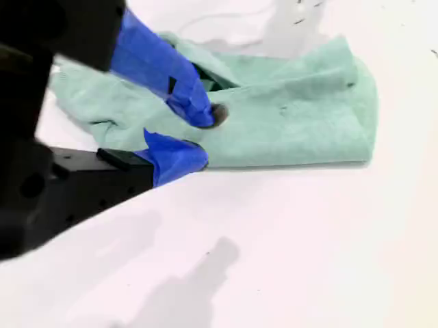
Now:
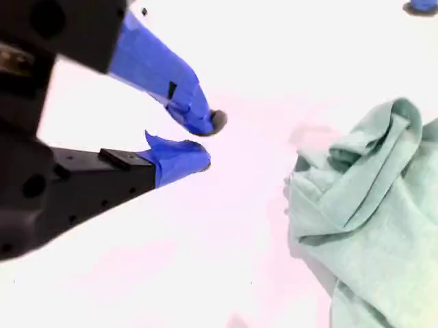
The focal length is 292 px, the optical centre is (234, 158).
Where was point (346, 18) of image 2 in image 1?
out of view
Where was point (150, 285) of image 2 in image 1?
out of view
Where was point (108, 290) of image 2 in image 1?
out of view
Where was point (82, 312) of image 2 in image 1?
out of view
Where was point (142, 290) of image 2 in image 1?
out of view
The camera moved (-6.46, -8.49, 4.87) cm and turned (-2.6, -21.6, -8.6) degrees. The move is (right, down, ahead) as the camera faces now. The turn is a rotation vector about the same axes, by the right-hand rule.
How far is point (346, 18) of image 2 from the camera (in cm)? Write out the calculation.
In image 1: out of view, so can't triangulate
Estimated depth ≈ 36.6 cm
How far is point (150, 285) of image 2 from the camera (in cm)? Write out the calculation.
In image 1: out of view, so can't triangulate
Estimated depth ≈ 26.4 cm
